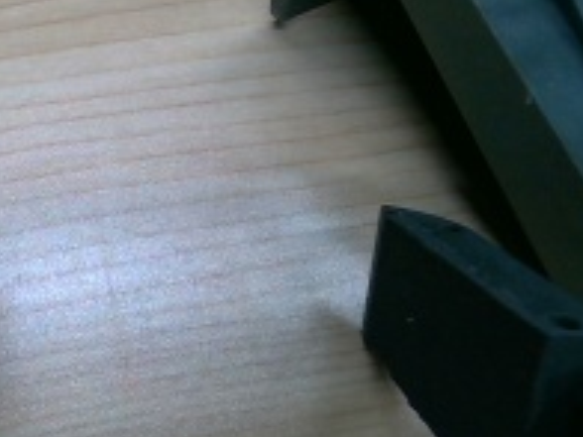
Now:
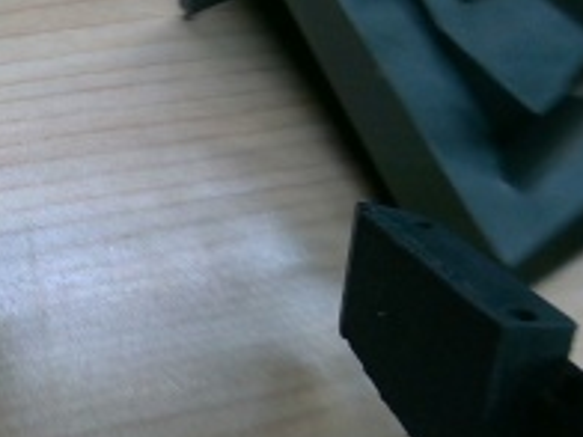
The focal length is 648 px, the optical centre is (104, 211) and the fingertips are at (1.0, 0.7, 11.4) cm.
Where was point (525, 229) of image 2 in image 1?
out of view
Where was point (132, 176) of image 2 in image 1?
[219, 206]
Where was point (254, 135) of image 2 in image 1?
[356, 159]
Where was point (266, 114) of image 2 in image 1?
[369, 136]
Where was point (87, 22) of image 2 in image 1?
[168, 29]
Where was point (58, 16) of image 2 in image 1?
[135, 22]
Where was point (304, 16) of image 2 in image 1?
[429, 28]
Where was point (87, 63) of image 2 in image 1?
[168, 76]
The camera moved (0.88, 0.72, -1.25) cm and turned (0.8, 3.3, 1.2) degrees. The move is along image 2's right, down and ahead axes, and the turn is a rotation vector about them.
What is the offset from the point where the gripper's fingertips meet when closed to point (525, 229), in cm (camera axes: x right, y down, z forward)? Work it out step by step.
Same point in image 1: out of view, so can't triangulate
Depth: about 10.4 cm
Right of the camera = (x - centre x) * depth / focal length = (525 - 104) * 10.4 / 648 = 6.8 cm
Down from the camera = (y - centre y) * depth / focal length = (229 - 211) * 10.4 / 648 = 0.3 cm
From the fingertips = (right, down, depth) - fingertips = (6.8, 0.3, 10.4) - (1.0, 0.7, 11.4) = (5.8, -0.4, -1.0) cm
Between the fingers? no
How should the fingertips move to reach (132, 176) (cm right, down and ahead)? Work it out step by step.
Same point in image 1: (219, 206)
Lens distortion: small
Without the rotation = (219, 206) rotated by (-0.8, -3.3, -1.2) degrees = (181, 213)
Shift in x = 181 - 132 = 49 px
Pixels from centre = 181 - 104 = 77 px
Depth = (focal length * move right - pixels from centre * move ahead) / shift = (648 * 0.88 - 77 * (-1.25)) / 49 = (570.24 - (-96.25)) / 49 = 666.49 / 49 = 13.6 cm
Right of the camera = (x - centre x) * depth / focal length = (132 - 104) * 13.6 / 648 = 0.6 cm
Down from the camera = (y - centre y) * depth / focal length = (176 - 211) * 13.6 / 648 = -0.7 cm
From the fingertips = (right, down, depth) - fingertips = (0.6, -0.7, 13.6) - (1.0, 0.7, 11.4) = (-0.4, -1.4, 2.2) cm
Between the fingers? no
